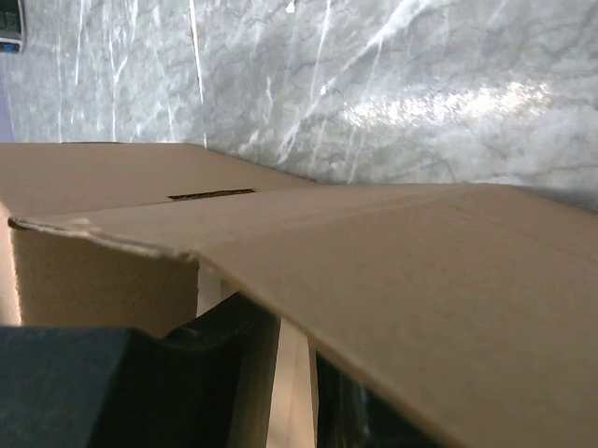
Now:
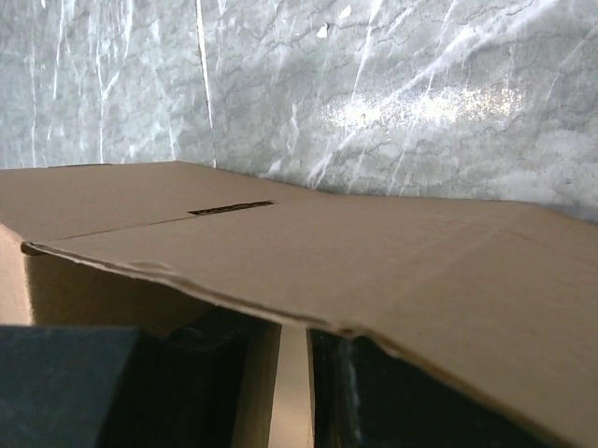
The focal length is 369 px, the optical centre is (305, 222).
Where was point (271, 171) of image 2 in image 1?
[251, 141]
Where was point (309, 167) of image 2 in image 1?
[282, 136]
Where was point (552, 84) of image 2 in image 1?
[481, 44]
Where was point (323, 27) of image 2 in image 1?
[291, 2]
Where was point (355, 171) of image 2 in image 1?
[319, 137]
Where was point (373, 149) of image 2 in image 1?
[333, 115]
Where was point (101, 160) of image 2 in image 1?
[113, 139]
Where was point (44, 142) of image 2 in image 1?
[68, 125]
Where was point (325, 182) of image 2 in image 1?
[295, 149]
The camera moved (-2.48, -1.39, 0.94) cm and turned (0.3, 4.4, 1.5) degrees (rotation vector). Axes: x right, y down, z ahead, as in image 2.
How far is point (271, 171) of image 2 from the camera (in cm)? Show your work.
Match in image 1: (251, 141)
Lens distortion: small
Corrected for the turn = (251, 141) rotated by (-0.3, -4.4, -1.5) degrees = (220, 144)
Disparity in x = 220 - 271 = -51 px
Pixels from centre = 220 - 305 = -85 px
Depth = (focal length * move right - pixels from centre * move ahead) / disparity = (369 * (-2.48) - (-85) * 0.94) / (-51) = (-915.12 - (-79.9)) / (-51) = -835.22 / (-51) = 16.4 cm
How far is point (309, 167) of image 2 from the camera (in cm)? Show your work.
Match in image 1: (282, 136)
Lens distortion: small
Corrected for the turn = (282, 136) rotated by (-0.3, -4.4, -1.5) degrees = (251, 138)
Disparity in x = 251 - 309 = -58 px
Pixels from centre = 251 - 305 = -54 px
Depth = (focal length * move right - pixels from centre * move ahead) / disparity = (369 * (-2.48) - (-54) * 0.94) / (-58) = (-915.12 - (-50.76)) / (-58) = -864.36 / (-58) = 14.9 cm
